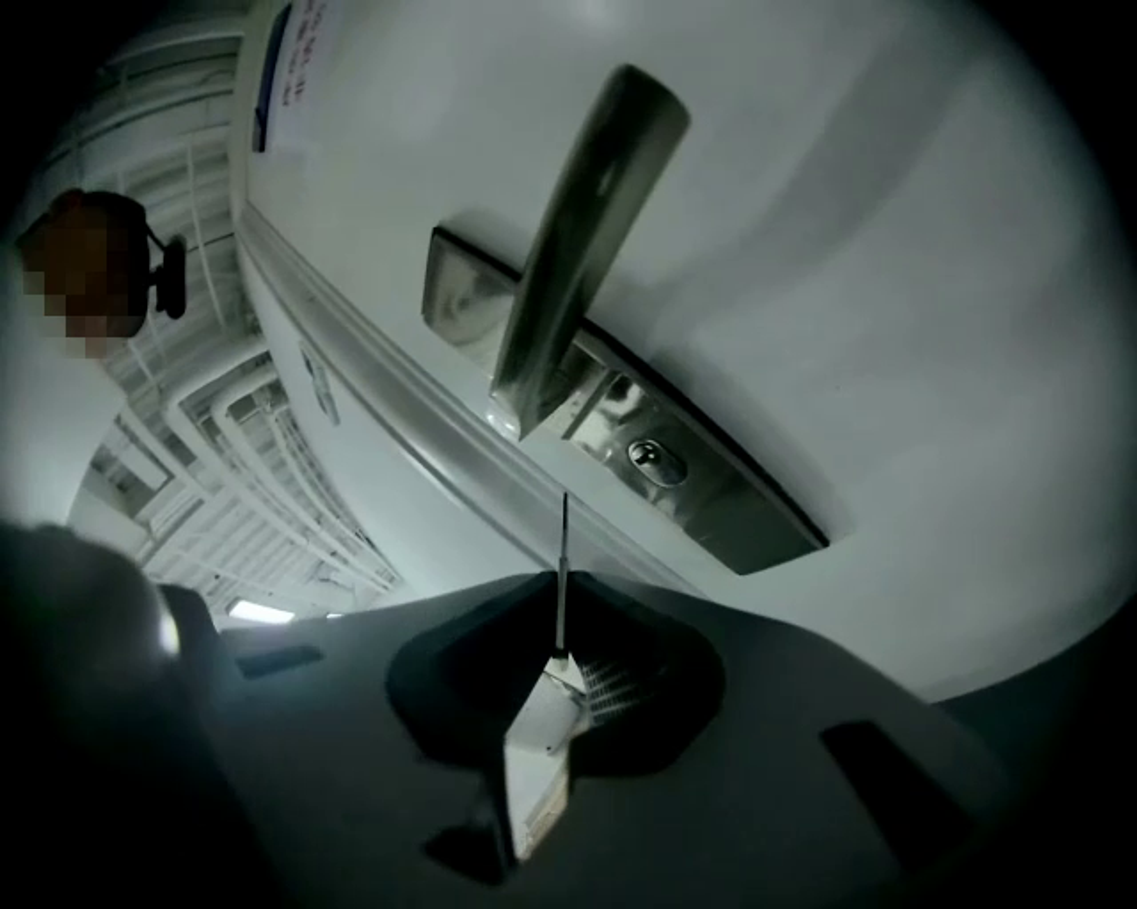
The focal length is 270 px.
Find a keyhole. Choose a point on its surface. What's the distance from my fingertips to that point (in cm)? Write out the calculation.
Where the fingertips would meet: at (553, 575), depth: about 10.7 cm
Keyhole: at (651, 455), depth: about 15.0 cm
Forward = object depth - fingertip depth = 15.0 - 10.7 = 4.3 cm
Right of the fingertips: about 5.4 cm
Down from the fingertips: about -4.9 cm
Straight-line distance = sqrt(forward^2 + right^2 + down^2) = sqrt(4.3^2 + 5.4^2 + (-4.9)^2) = 8.5 cm
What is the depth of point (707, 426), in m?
0.132
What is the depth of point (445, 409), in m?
0.242
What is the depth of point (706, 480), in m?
0.143
